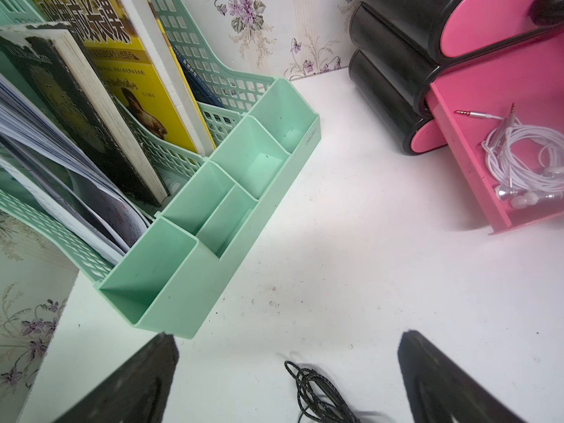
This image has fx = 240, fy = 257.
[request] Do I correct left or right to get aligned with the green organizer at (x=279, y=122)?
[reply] Left.
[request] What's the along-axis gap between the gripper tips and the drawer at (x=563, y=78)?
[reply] 22.8 cm.
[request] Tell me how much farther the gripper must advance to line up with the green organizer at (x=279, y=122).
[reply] 33.3 cm.
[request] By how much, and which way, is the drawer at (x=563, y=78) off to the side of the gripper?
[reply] 30.0 cm to the right.
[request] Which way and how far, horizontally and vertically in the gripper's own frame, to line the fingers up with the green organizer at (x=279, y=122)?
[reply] 1.4 cm to the left; 3.2 cm up.
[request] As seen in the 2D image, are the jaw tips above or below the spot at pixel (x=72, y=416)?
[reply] Above.
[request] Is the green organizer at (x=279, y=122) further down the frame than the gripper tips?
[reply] No.
